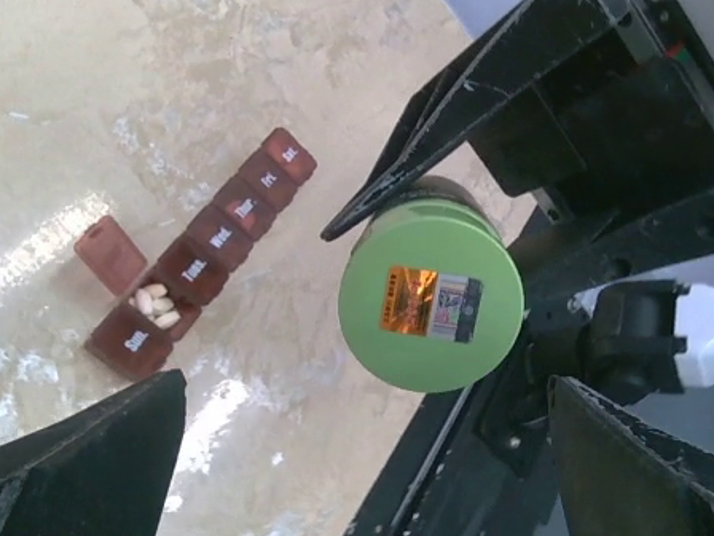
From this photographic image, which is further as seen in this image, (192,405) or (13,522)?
(192,405)

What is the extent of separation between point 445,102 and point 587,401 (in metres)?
0.118

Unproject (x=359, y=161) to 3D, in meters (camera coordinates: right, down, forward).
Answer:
(0.002, -0.086, 0.510)

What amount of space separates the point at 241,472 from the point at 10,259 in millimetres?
179

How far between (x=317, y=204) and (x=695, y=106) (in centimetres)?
32.4

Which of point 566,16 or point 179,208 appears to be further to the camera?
point 179,208

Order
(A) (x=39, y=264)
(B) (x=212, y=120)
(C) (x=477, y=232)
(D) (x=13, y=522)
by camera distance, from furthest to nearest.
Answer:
1. (B) (x=212, y=120)
2. (A) (x=39, y=264)
3. (C) (x=477, y=232)
4. (D) (x=13, y=522)

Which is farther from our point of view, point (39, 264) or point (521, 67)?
point (39, 264)

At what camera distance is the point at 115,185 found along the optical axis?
387 millimetres

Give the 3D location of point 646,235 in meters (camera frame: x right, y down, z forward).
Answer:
(0.093, -0.011, 0.194)

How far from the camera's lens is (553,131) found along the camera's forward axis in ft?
0.727

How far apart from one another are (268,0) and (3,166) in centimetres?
24.5

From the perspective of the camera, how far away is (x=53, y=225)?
0.360 m

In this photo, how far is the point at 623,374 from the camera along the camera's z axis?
448 millimetres

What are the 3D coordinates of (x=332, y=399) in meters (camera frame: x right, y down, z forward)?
(-0.017, 0.092, 0.437)

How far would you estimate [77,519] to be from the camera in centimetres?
9.8

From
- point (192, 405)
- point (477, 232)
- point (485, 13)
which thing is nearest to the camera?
point (477, 232)

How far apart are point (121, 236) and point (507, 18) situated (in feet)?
0.792

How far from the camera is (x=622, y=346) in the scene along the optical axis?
1.465ft

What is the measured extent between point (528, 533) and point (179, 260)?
35.7cm

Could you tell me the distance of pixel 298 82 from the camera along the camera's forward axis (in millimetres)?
494

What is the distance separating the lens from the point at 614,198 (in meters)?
0.220

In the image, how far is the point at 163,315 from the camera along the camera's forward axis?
368 mm
